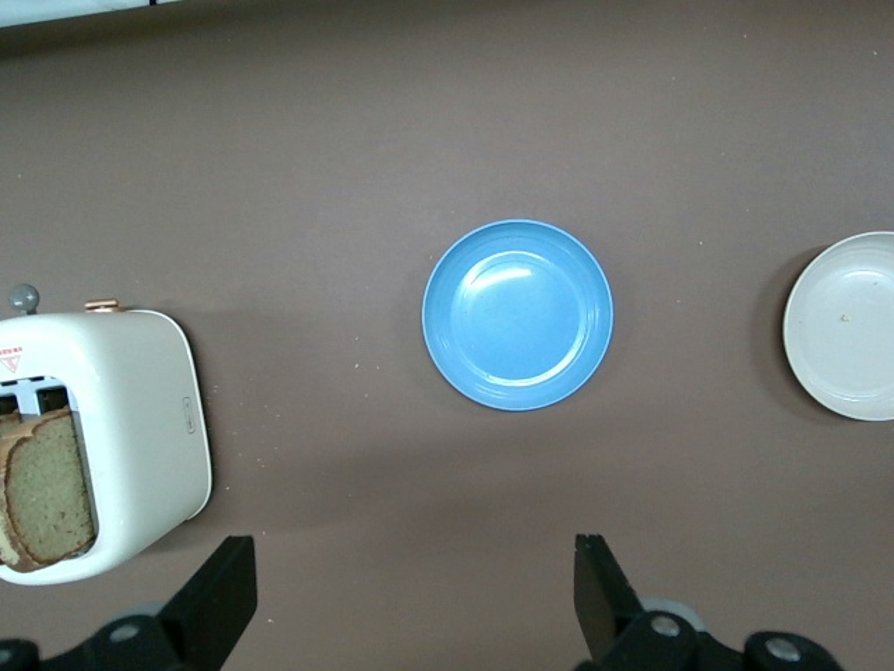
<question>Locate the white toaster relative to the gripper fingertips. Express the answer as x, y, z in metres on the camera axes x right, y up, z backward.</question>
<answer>(-0.266, -0.006, -0.312)</answer>
